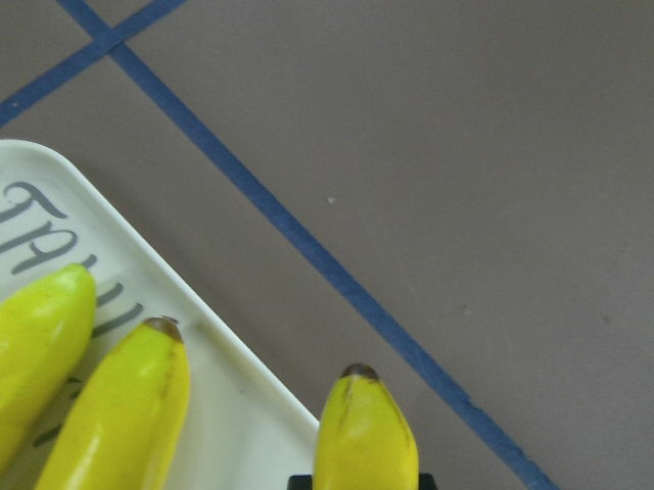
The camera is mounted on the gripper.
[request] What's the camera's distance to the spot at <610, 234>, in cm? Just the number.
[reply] 24.0
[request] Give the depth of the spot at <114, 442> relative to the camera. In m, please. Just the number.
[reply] 0.154
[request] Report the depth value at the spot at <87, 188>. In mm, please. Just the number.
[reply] 201
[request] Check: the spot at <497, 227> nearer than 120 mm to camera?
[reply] nope
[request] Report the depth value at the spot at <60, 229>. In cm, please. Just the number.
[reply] 20.2
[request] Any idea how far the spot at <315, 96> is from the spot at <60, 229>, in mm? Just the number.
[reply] 131
